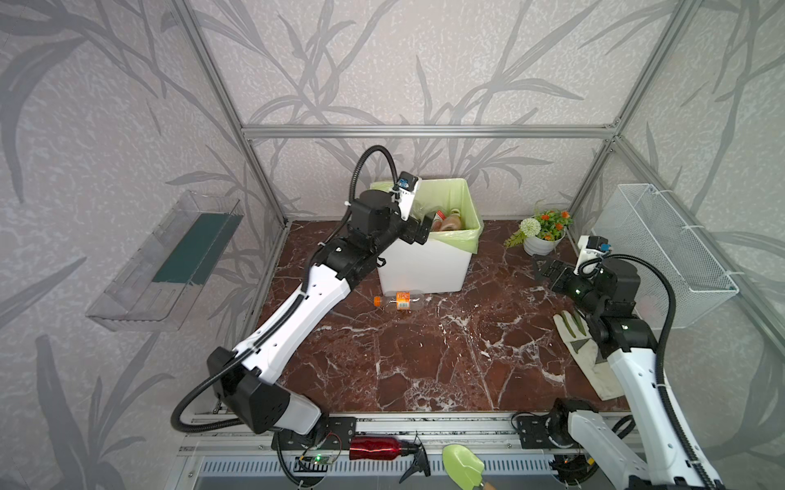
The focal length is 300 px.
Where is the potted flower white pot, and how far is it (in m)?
(532, 232), 1.002 m
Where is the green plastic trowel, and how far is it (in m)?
(456, 457), 0.715 m
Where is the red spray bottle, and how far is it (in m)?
(361, 447), 0.689 m
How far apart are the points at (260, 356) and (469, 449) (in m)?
0.575
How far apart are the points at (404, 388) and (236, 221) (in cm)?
62.6
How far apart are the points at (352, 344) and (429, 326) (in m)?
0.244
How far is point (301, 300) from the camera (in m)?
0.458
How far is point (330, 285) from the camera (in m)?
0.478
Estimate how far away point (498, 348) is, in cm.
89.8
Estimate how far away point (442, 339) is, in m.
0.915
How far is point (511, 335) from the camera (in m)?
0.925
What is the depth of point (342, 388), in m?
0.824
